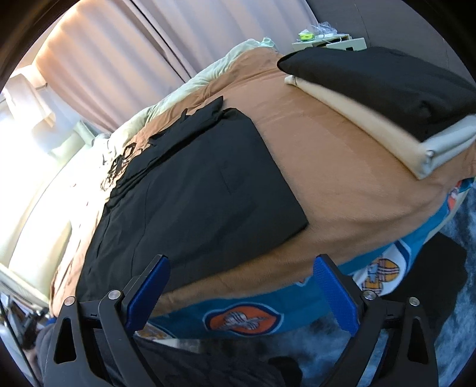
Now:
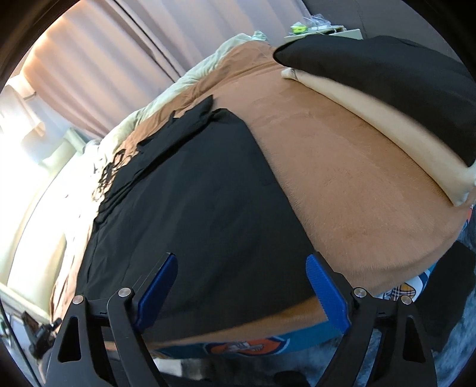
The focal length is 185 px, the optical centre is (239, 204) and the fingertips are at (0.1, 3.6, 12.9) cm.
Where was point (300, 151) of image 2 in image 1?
[294, 142]
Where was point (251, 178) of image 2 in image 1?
[255, 161]
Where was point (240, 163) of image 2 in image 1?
[246, 151]
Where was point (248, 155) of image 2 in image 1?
[252, 145]
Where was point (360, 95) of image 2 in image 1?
[343, 98]
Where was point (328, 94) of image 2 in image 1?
[320, 98]
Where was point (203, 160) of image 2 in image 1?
[214, 149]
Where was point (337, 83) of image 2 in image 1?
[327, 89]
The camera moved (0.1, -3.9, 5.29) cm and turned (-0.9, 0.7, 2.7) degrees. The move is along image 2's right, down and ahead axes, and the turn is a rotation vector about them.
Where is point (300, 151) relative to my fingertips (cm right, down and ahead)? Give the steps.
In image 1: (294, 142)
Lens distortion: too large to triangulate
Depth by eye ≈ 19.9 cm
Right of the camera ≈ 7.0 cm
Down from the camera ≈ -6.0 cm
From the fingertips = (right, down, depth) − fingertips = (7.0, -6.0, 19.9) − (0.1, 3.6, 12.9) = (6.9, -9.6, 7.0) cm
Would the fingertips close on that exact spot? no
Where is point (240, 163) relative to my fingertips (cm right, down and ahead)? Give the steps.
In image 1: (246, 151)
Lens distortion: too large to triangulate
Depth by eye ≈ 22.5 cm
Right of the camera = (x − centre x) × depth ÷ focal length = (240 − 239) × 22.5 ÷ 185 = 0.1 cm
Down from the camera = (y − centre y) × depth ÷ focal length = (163 − 204) × 22.5 ÷ 185 = -5.0 cm
From the fingertips = (right, down, depth) − fingertips = (0.1, -5.0, 22.5) − (0.1, 3.6, 12.9) = (0.0, -8.6, 9.6) cm
Would the fingertips close on that exact spot? no
